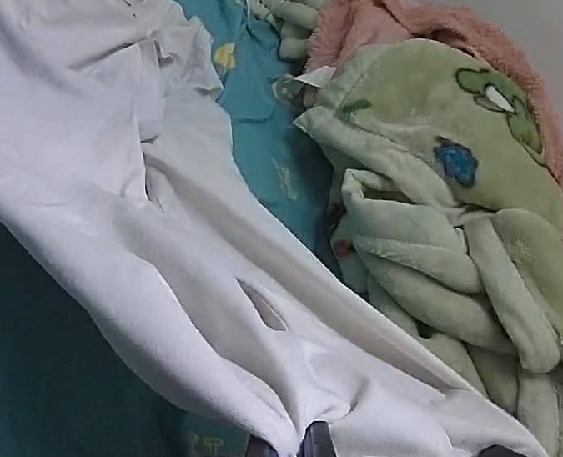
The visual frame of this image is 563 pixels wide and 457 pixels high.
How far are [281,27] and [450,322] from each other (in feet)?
2.003

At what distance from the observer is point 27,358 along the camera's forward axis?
0.373 m

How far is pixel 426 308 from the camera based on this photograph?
25.40 inches

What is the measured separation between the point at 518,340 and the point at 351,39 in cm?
51.0

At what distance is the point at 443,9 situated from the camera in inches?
36.48

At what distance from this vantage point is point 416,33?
91.8cm

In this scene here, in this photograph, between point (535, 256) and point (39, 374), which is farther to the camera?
point (535, 256)

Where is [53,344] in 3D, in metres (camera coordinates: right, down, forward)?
(-0.153, 0.075, 0.394)

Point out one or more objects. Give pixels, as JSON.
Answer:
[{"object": "white garment", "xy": [136, 174]}]

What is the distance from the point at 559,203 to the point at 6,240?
2.107 feet

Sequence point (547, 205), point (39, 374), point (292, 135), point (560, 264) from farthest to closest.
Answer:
point (292, 135) > point (547, 205) > point (560, 264) > point (39, 374)

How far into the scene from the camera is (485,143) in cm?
70.0

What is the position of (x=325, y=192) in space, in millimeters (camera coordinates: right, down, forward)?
(59, -49, 829)

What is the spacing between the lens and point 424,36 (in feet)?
3.018

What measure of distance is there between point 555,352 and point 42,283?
0.488 m

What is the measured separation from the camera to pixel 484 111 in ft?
2.421

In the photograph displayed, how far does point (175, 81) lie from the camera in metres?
0.624

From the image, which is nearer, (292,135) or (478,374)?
(478,374)
